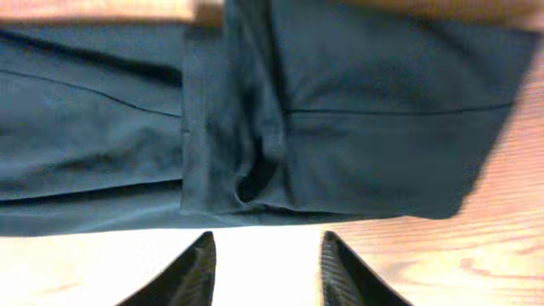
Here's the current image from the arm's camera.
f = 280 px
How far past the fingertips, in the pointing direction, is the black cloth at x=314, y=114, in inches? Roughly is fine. Something like 4 inches.
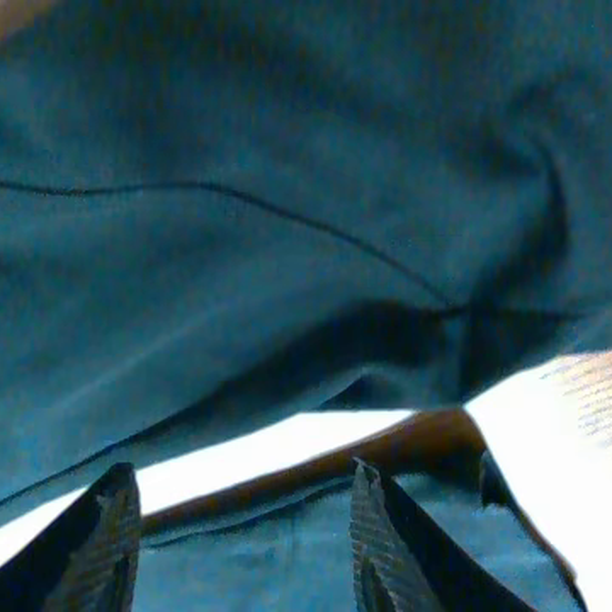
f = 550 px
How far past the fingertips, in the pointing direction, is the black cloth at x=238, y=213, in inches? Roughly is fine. Something like 2 inches.
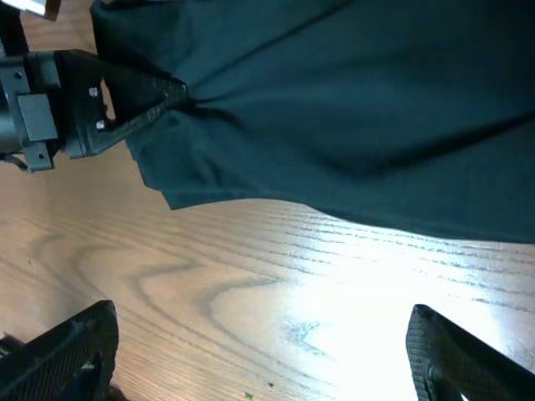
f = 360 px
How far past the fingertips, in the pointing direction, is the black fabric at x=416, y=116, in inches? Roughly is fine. Something like 5 inches.
